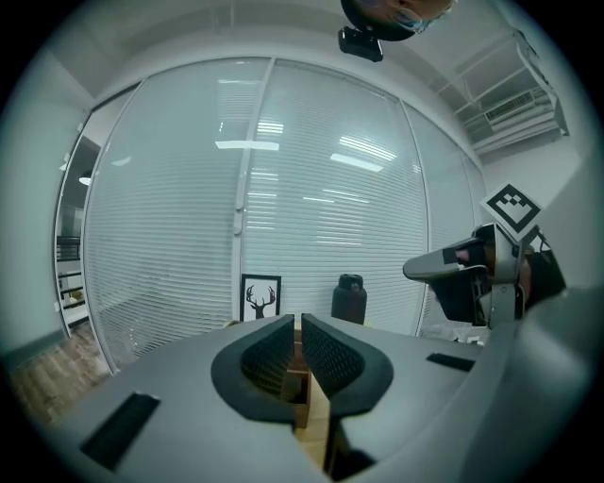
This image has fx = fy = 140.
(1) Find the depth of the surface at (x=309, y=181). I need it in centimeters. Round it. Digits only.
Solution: 62
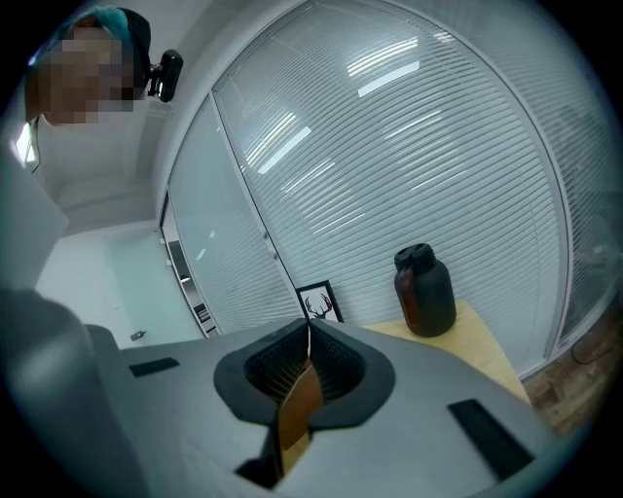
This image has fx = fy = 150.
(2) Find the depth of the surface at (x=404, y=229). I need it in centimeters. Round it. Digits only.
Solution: 39
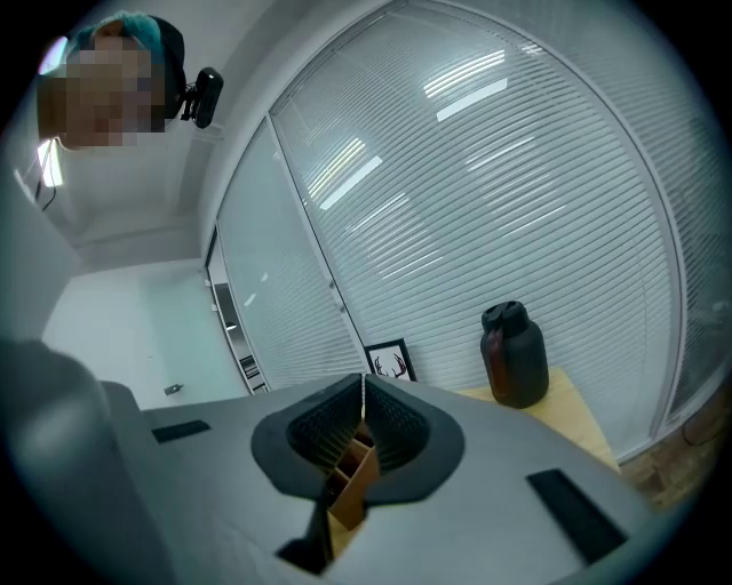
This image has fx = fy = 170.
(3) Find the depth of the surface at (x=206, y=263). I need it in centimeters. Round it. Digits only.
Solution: 179
